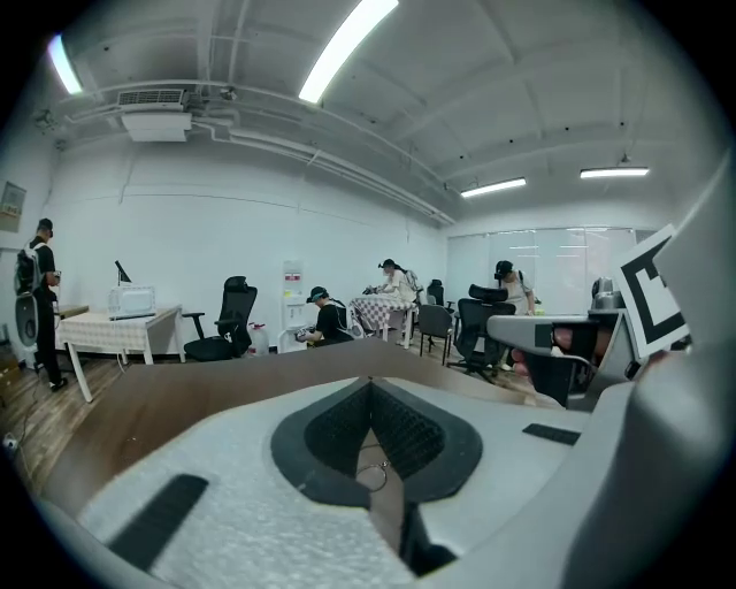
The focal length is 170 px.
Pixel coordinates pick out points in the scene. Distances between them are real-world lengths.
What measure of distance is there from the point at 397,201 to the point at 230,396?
160.04 inches

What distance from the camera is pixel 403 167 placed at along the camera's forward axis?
9.539 feet

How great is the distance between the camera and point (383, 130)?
2.403 metres

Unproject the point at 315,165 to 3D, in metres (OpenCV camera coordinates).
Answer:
(-0.744, -1.803, 2.114)

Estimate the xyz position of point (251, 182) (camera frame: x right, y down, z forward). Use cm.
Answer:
(-161.3, -151.1, 191.5)

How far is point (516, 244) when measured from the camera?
3.071 metres

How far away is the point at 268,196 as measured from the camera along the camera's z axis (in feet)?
6.830

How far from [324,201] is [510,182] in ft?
10.213

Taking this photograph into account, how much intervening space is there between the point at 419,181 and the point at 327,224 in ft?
8.378

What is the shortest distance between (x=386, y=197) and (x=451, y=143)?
1672 millimetres

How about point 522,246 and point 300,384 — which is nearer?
point 300,384

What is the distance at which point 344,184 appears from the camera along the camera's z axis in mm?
2794

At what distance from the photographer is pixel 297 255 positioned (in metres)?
2.381

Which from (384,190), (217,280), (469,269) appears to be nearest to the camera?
(217,280)

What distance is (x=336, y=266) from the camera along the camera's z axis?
276.0 centimetres

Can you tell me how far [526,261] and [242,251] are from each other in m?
5.095

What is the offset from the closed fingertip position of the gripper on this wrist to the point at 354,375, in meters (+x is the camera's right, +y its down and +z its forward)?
(-0.055, 0.252, 0.483)

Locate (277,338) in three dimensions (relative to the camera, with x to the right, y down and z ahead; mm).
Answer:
(-1220, 645, 2164)

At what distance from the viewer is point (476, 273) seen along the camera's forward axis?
3.874 m

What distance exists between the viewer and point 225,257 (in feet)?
5.972

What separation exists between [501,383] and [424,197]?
3931mm

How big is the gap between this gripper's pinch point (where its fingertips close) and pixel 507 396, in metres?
0.620

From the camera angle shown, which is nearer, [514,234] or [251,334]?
[251,334]

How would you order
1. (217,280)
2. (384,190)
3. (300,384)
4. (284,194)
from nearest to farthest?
(300,384), (217,280), (284,194), (384,190)

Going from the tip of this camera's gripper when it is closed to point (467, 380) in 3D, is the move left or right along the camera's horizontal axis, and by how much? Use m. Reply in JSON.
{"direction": "right", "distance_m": 0.359}

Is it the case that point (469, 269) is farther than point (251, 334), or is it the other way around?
point (469, 269)

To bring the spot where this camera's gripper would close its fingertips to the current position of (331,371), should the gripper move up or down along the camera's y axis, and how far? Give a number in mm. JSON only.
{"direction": "down", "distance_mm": 247}
